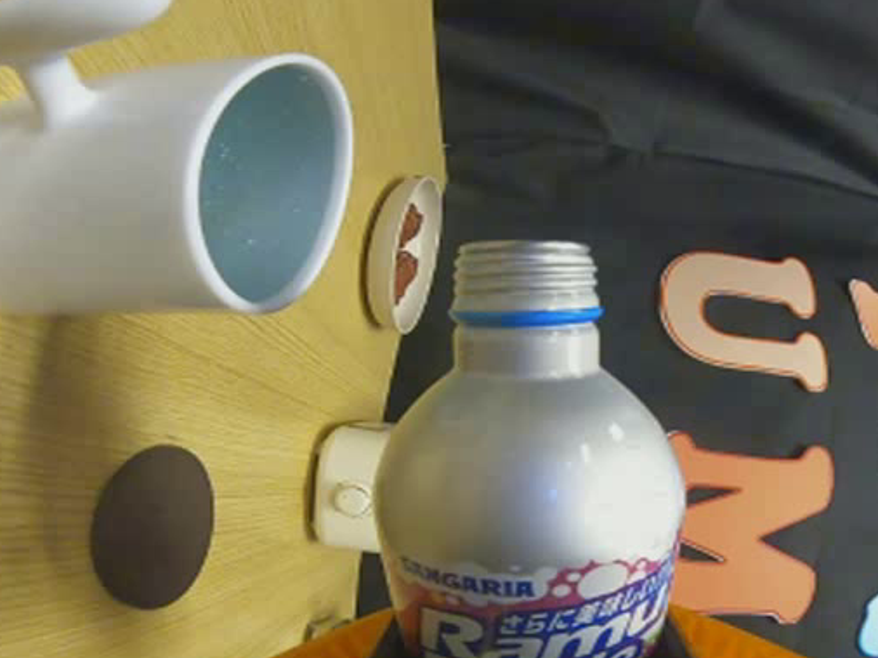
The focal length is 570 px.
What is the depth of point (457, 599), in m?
0.101
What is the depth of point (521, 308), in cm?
9.8
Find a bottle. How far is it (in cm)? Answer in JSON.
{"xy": [528, 493], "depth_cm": 9.4}
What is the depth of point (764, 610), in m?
0.576
